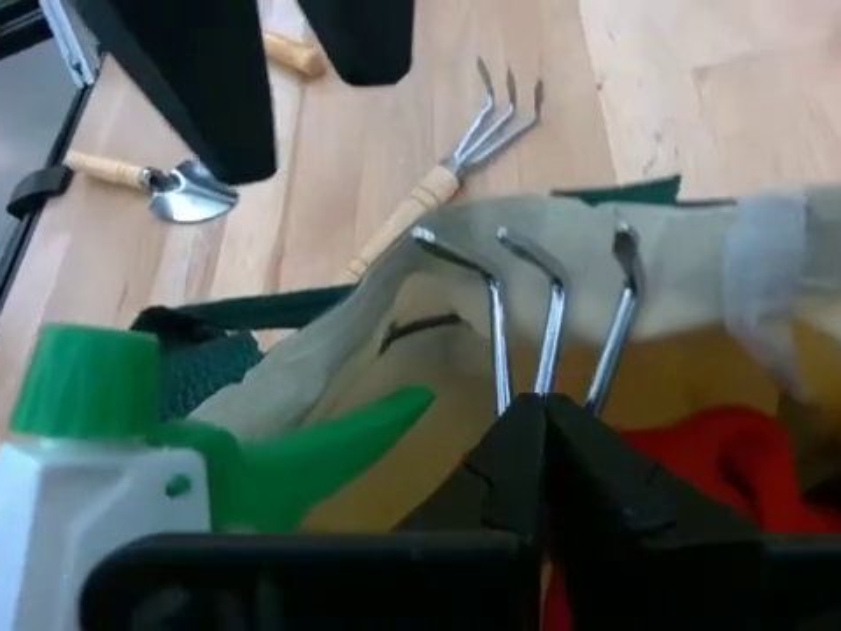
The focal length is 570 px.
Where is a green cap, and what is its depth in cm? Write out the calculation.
Location: (91, 377)
Edges: (81, 439), (94, 327)
Size in pixels = sqrt((94 - 81)^2 + (439 - 327)^2) = 113 px
Physical size ≈ 1.5 cm
Distance = focal length * physical size / size in pixels = 570 * 1.5 / 113 = 7.6 cm
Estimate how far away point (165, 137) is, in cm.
42.7
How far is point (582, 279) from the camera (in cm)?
12.0
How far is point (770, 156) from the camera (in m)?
0.250
